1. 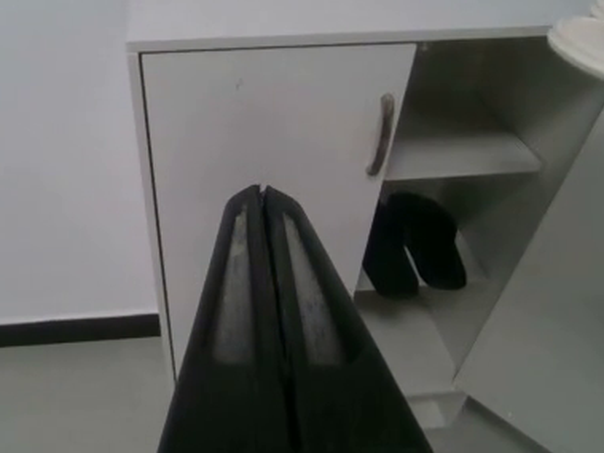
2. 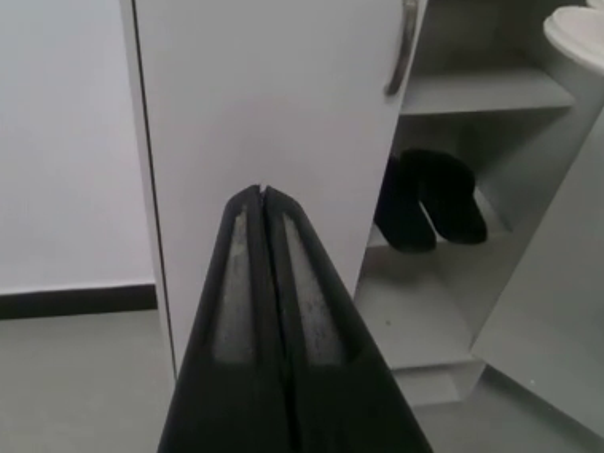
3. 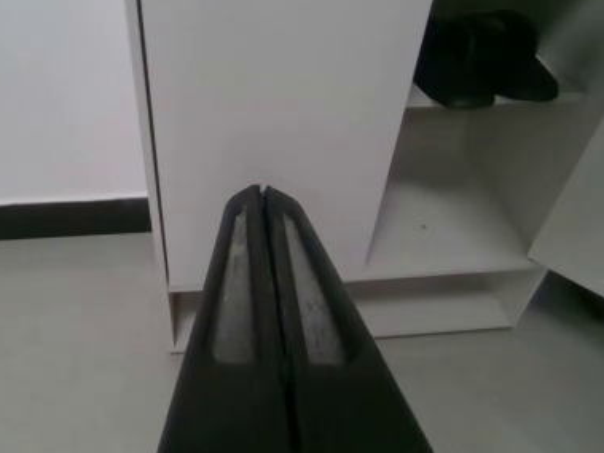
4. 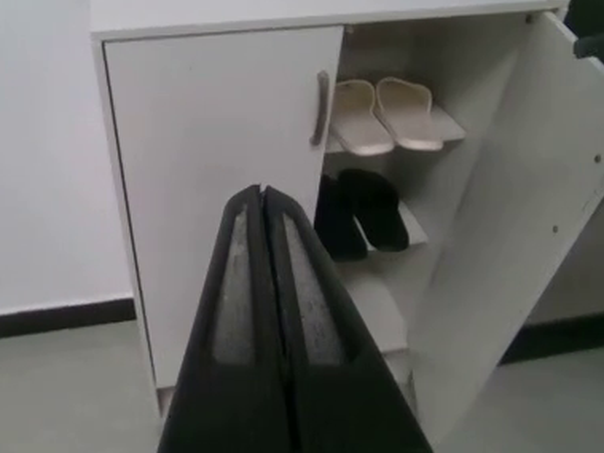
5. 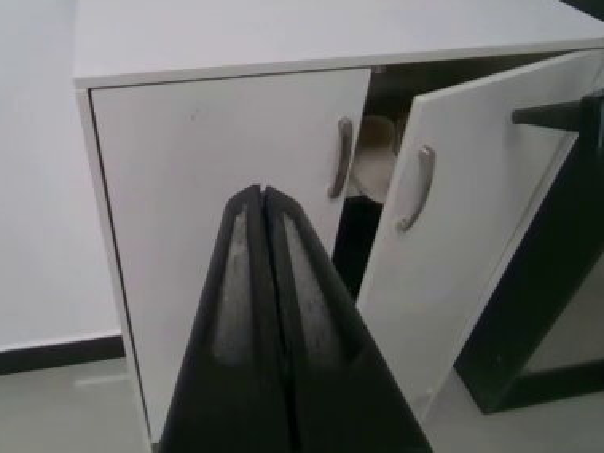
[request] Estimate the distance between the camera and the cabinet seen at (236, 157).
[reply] Approximately 0.515 metres.
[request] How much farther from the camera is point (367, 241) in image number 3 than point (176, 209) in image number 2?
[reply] 0.121 metres.
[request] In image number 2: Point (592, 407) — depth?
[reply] Approximately 0.864 metres.
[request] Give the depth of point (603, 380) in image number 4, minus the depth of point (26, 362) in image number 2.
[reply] 0.352 metres.
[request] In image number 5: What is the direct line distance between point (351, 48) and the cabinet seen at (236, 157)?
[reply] Approximately 0.146 metres.
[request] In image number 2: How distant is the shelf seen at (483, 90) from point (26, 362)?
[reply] Approximately 0.948 metres.
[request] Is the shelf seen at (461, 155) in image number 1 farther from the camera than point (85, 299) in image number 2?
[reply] No.
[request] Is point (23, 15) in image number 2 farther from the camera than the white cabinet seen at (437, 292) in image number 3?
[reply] No.
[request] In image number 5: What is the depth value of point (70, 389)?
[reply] Approximately 1.070 metres.
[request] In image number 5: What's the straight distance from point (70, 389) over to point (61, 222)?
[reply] Approximately 0.422 metres.
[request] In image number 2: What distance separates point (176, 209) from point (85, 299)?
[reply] Approximately 0.599 metres.
